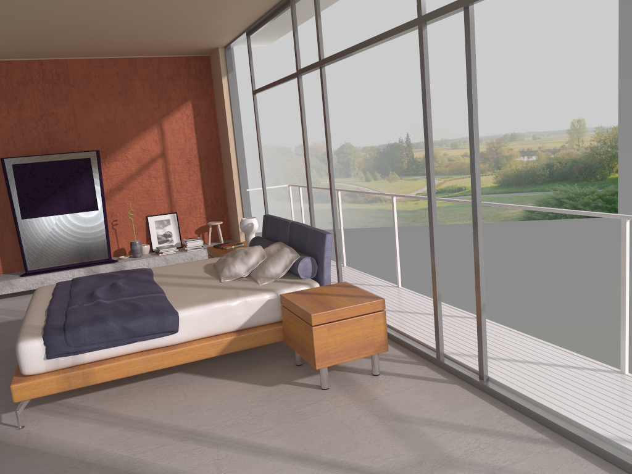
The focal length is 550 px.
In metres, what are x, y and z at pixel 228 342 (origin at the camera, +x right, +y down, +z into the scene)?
(-0.65, 0.79, 4.10)

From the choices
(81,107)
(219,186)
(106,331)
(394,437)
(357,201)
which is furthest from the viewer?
(357,201)

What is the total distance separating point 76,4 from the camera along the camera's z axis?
5.14 meters

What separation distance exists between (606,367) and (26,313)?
4246mm

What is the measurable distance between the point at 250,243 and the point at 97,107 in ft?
12.2

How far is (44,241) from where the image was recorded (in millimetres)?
7392

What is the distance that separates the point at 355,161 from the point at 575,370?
852 inches

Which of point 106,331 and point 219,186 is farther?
point 219,186

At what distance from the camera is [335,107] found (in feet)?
80.6

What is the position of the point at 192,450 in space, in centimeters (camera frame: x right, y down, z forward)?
(-71, 123, 315)

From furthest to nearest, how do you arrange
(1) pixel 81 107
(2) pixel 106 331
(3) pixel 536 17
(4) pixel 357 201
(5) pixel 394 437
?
(4) pixel 357 201 → (3) pixel 536 17 → (1) pixel 81 107 → (2) pixel 106 331 → (5) pixel 394 437

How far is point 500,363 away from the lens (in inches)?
148

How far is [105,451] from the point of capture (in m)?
3.23

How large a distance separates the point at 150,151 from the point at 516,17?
61.5 ft

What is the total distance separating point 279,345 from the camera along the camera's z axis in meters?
4.70

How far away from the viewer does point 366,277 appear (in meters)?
6.44

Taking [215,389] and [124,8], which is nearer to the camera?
[215,389]

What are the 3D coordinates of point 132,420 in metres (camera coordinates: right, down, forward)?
(-1.20, 1.20, 3.58)

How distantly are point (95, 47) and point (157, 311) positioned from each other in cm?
471

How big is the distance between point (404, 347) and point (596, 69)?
21226 mm

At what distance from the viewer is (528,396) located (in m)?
3.27

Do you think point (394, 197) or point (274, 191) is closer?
point (394, 197)

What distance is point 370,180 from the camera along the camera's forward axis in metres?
24.7
